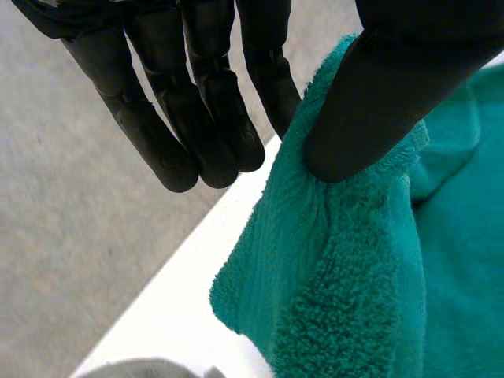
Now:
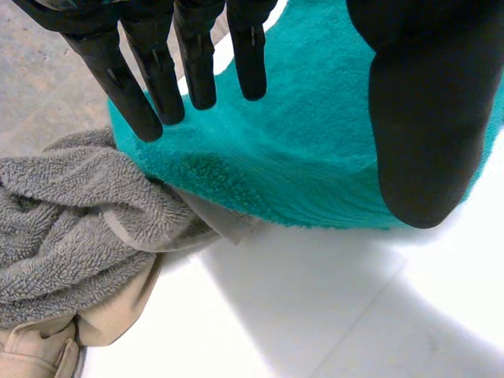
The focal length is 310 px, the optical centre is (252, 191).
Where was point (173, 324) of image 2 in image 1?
out of view
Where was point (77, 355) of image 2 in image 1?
out of view
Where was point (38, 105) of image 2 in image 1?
[41, 303]
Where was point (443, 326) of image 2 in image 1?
out of view
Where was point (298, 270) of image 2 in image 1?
out of view
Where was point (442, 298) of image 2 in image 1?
out of view
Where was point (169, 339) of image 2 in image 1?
out of view
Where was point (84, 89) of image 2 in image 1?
[85, 279]
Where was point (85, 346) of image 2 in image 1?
out of view
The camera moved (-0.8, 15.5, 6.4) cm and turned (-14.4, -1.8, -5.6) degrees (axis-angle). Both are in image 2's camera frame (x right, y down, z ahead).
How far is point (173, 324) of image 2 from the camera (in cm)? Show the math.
Same point in image 1: out of view, so can't triangulate
Depth ≈ 20.1 cm
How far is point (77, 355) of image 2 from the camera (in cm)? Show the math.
Same point in image 1: out of view, so can't triangulate
Depth ≈ 22.6 cm
